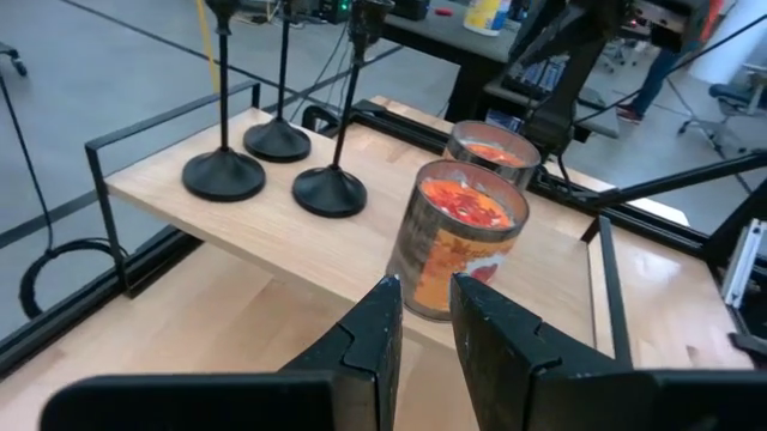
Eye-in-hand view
(1) Advance the TCP 0.1 metres along its approach direction: would it remain short of the matte-black disc-based candle stick holder at (222, 175)?
A) No
B) Yes
Solution: B
(2) How much should the end effector move right or left, up or down, and forward or back to get to the small cup at (485, 145)?
A) left: 0.070 metres, up: 0.004 metres, forward: 0.221 metres
B) right: 0.070 metres, up: 0.004 metres, forward: 0.221 metres
Solution: B
(3) State the lateral offset of the matte-black disc-based candle stick holder at (222, 175) with respect to the gripper tips.
A) right: 0.147 metres
B) left: 0.147 metres
Solution: B
